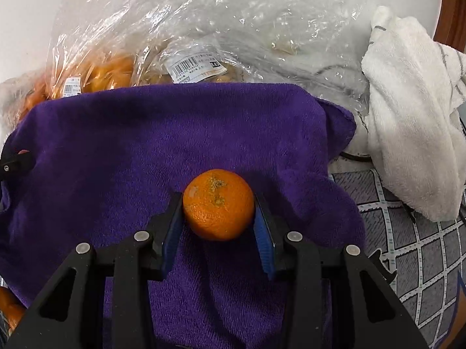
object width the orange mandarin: 1.5 inches.
